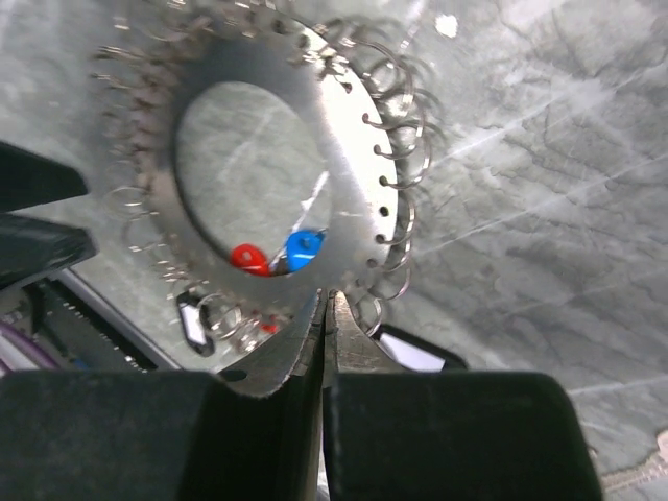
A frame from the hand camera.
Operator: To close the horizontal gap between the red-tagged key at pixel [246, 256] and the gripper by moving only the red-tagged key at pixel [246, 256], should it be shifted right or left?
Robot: Right.
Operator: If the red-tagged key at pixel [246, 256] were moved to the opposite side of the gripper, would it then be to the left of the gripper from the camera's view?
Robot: No.
